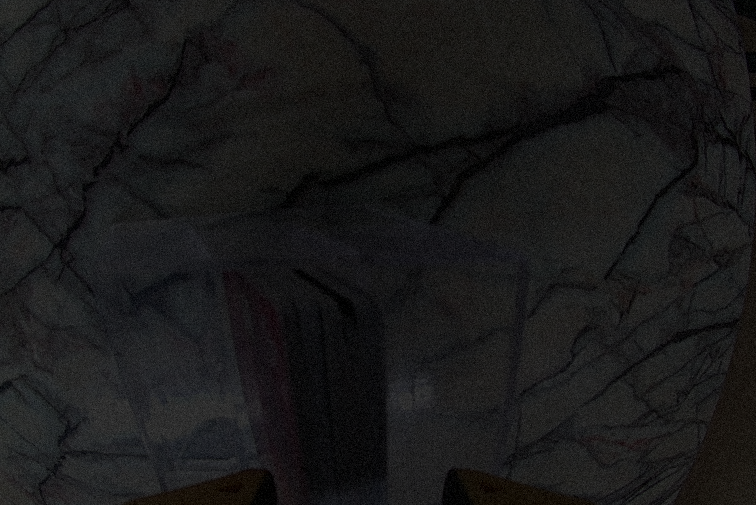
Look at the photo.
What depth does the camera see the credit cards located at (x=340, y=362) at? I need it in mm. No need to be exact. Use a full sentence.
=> The credit cards located at (x=340, y=362) lies at roughly 78 mm from the camera.
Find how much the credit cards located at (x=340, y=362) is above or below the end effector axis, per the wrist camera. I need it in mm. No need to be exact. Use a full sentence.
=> For the arm to point straight at the credit cards located at (x=340, y=362), its up/down shift in the gripper's own frame is 30 mm up.
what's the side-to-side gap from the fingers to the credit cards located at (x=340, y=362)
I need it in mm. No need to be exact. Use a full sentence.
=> Compared with the fingertips, the credit cards located at (x=340, y=362) sits off to the side by 7 mm to the left.
